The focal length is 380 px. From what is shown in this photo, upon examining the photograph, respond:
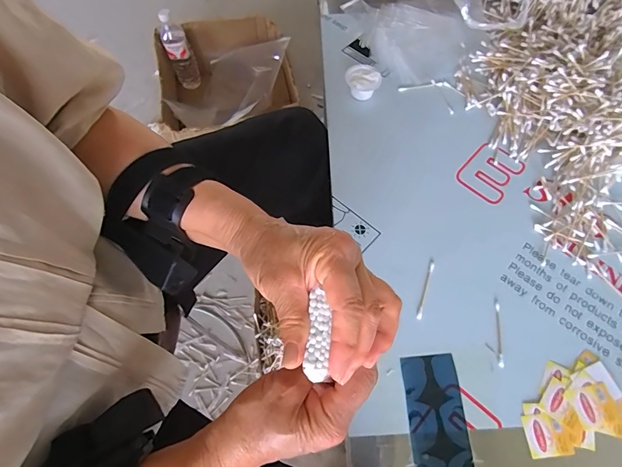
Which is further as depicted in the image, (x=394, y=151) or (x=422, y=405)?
(x=394, y=151)

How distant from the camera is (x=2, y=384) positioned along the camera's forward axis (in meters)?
0.205

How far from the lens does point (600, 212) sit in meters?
0.481

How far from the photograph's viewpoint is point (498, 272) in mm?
460

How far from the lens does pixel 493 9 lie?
669 mm

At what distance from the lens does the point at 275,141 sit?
0.551 metres

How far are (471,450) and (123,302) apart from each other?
1.176ft

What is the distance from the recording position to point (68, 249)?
9.51 inches

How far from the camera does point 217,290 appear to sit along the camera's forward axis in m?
0.930

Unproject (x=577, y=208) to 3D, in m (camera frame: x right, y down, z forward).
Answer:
(0.347, -0.033, 0.478)

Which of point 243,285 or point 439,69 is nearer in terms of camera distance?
point 439,69

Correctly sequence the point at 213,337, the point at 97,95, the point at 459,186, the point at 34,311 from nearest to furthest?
the point at 34,311 < the point at 97,95 < the point at 459,186 < the point at 213,337

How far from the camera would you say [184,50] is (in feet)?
3.632

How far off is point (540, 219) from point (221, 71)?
1.013 m

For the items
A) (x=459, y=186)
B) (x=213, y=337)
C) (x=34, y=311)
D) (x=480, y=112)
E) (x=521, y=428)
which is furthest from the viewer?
(x=213, y=337)

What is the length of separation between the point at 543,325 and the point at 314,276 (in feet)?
1.102

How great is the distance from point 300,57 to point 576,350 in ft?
4.130

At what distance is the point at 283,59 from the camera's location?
3.568 ft

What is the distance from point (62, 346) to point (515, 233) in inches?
19.09

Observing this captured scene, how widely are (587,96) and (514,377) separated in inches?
15.32

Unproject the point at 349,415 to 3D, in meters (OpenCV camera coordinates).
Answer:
(0.026, 0.121, 0.254)

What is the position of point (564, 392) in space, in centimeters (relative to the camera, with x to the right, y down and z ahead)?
(27.2, 17.1, 39.5)

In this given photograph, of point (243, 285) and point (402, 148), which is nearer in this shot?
point (402, 148)
